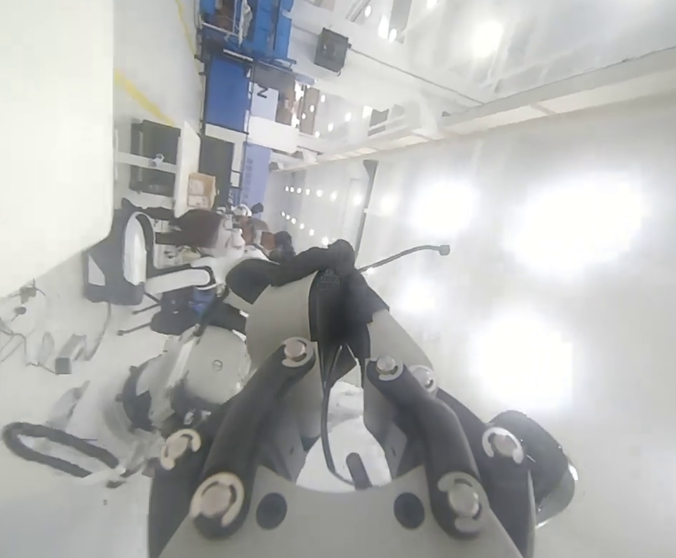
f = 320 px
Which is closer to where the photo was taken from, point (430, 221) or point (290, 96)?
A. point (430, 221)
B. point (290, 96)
A

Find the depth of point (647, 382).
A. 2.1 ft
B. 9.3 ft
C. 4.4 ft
B

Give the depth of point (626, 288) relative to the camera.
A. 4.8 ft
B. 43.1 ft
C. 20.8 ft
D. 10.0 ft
D

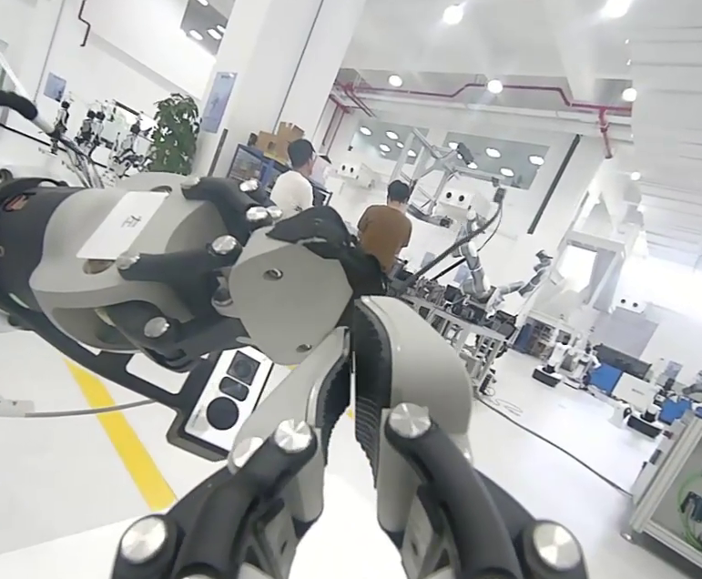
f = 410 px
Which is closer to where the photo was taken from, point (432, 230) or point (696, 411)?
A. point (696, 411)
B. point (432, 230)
A

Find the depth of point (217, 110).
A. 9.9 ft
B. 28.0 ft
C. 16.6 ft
C

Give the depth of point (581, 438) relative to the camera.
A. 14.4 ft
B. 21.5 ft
A

